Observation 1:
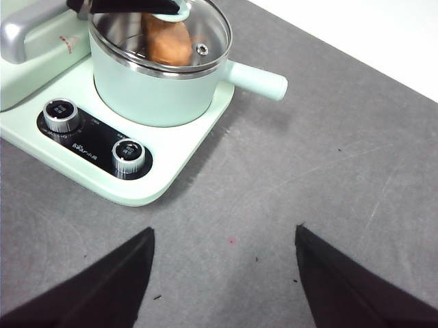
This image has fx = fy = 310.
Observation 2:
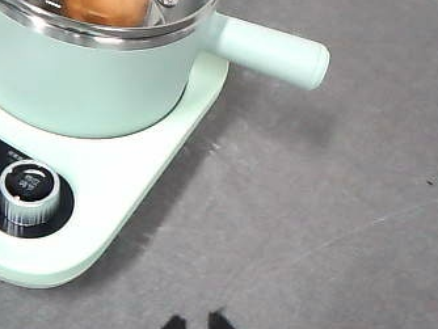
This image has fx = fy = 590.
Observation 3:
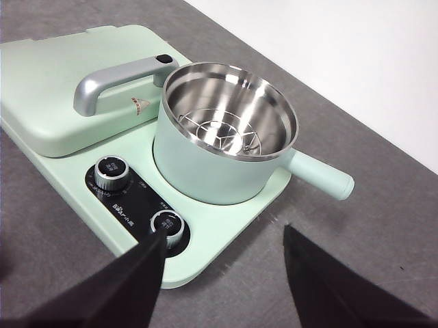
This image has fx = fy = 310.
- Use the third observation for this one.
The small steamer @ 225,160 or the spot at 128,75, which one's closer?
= small steamer @ 225,160
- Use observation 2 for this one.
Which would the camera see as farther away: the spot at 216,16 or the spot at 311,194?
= spot at 311,194
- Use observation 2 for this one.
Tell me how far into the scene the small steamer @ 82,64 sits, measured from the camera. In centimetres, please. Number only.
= 33
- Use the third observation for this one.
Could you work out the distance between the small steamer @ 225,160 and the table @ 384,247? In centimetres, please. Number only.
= 32
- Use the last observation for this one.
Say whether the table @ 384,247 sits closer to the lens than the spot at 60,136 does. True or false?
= False
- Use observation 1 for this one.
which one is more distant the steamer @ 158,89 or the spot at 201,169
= spot at 201,169
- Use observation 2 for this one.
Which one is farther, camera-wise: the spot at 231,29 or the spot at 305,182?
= spot at 305,182
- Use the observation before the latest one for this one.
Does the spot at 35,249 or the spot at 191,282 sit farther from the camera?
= spot at 191,282
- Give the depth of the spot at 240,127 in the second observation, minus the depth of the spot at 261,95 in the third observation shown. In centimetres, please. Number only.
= 14
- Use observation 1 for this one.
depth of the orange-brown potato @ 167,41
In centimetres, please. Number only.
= 34
